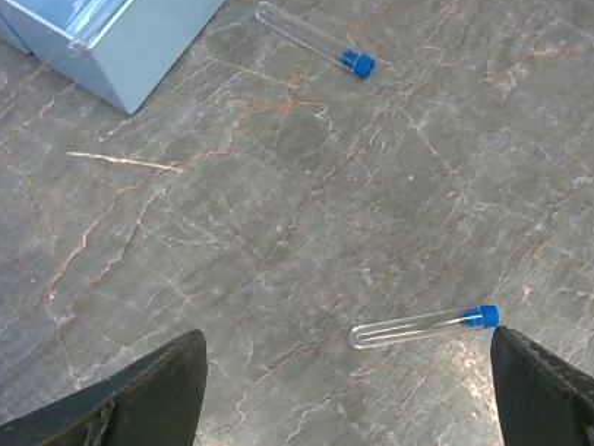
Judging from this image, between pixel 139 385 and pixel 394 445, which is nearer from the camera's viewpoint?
pixel 139 385

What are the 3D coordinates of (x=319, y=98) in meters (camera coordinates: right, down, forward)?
(0.015, -0.077, 0.368)

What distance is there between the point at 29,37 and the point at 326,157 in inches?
7.05

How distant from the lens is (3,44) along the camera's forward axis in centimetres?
38.7

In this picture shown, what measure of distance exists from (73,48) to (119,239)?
104mm

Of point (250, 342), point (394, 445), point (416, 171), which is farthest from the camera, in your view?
point (416, 171)

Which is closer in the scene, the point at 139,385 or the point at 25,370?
the point at 139,385

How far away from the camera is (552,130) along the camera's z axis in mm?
356

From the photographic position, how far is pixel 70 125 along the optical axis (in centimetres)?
36.9

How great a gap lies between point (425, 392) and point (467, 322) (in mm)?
46

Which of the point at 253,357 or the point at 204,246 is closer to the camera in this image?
the point at 253,357

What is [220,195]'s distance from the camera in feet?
1.151

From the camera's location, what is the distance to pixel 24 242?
34.7 centimetres

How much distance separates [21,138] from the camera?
36.7 cm

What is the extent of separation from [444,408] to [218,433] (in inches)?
4.91

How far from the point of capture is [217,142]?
36.1 cm

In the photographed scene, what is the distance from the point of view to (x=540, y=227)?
13.25 inches

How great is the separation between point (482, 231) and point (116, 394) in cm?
27.6

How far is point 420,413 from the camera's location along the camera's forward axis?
30.6cm

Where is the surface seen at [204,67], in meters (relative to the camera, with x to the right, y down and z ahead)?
(-0.057, -0.097, 0.378)

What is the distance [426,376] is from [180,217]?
0.170 m

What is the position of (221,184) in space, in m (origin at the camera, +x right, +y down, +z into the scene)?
(-0.044, -0.022, 0.353)

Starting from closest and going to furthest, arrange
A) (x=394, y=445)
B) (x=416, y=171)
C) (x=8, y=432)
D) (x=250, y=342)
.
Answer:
1. (x=8, y=432)
2. (x=394, y=445)
3. (x=250, y=342)
4. (x=416, y=171)
